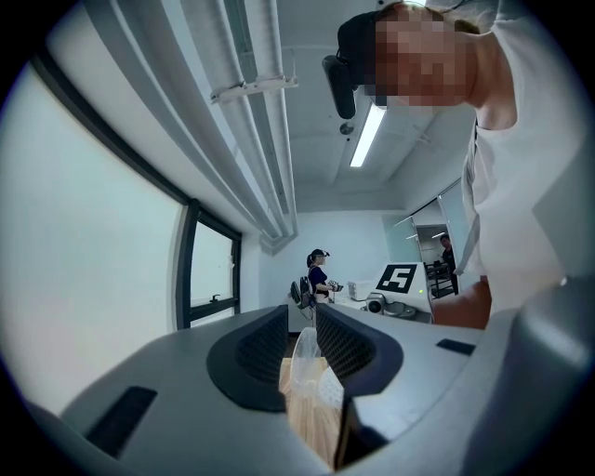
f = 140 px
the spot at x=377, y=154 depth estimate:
2.470m.
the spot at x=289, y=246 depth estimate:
2.835m.
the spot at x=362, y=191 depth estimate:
3.180m.
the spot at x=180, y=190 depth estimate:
0.839m.
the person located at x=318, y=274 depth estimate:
2.100m.
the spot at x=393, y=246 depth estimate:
2.730m.
